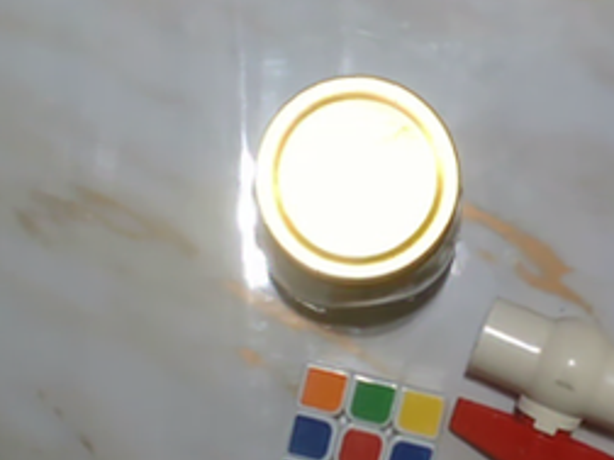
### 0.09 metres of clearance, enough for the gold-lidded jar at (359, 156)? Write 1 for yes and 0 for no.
1

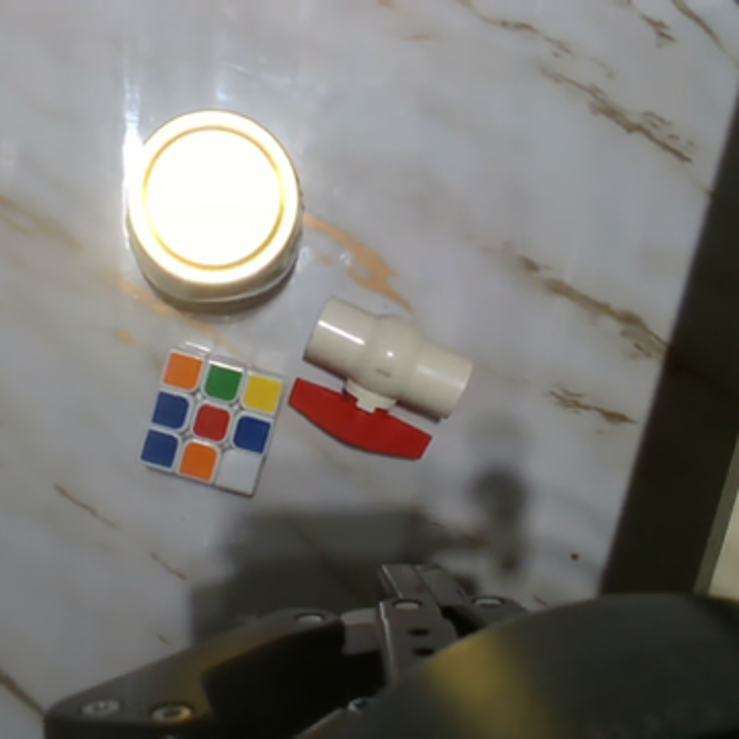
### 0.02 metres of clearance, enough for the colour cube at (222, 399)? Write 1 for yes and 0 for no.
0

